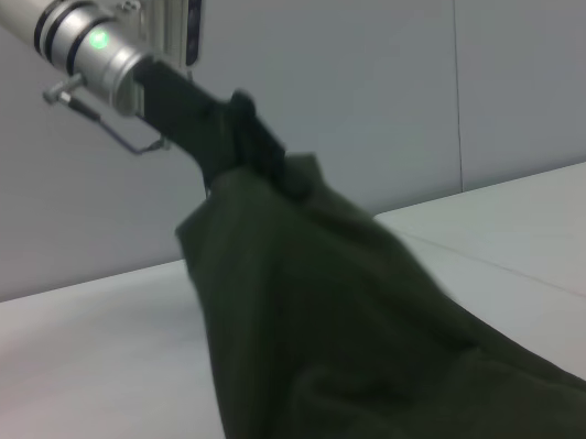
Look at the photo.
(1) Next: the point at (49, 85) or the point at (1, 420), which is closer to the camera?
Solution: The point at (1, 420).
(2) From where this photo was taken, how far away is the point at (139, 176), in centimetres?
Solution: About 79.6 cm.
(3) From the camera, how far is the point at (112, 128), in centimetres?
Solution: About 77.6 cm.
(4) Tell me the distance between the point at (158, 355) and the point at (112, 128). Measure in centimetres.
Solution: About 32.1 cm.
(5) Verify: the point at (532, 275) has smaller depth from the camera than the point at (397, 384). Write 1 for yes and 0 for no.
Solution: 0
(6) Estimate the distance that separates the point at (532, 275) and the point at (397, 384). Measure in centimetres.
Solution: About 27.5 cm.
